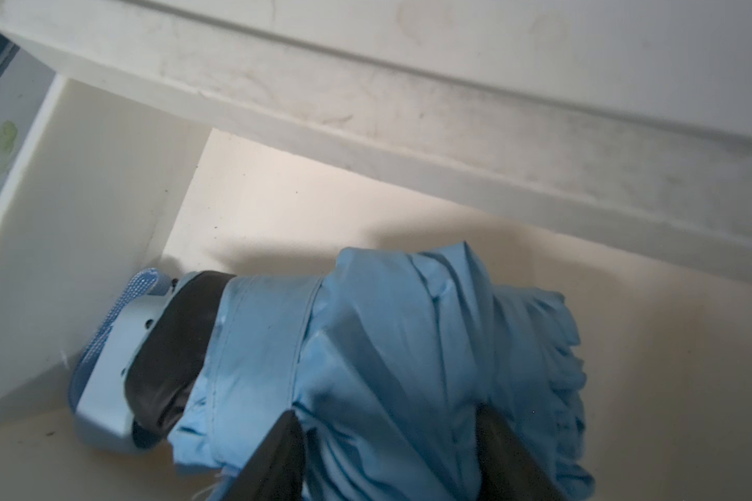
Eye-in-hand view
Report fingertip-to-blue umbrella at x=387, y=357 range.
2.0 cm.
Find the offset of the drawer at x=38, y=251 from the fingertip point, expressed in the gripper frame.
Left: 11.6 cm, then up: 2.7 cm, then forward: 3.9 cm.
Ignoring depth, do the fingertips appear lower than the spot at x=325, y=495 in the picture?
No.
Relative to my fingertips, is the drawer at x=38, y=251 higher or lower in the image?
Higher.
